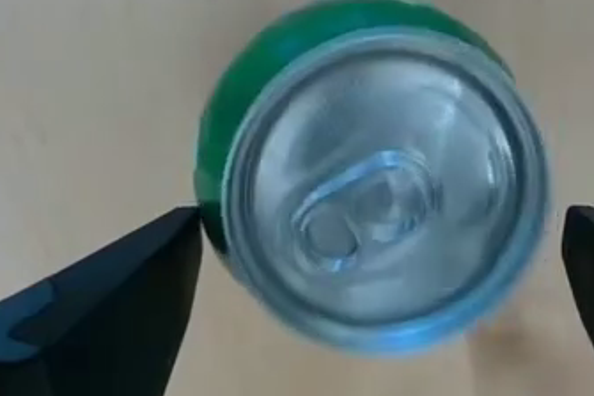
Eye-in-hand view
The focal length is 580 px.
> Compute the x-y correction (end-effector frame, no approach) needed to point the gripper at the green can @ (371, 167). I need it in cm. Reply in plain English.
The planar move that aligns the end effector with the green can @ (371, 167) is 0.2 cm to the left and 1.5 cm up.
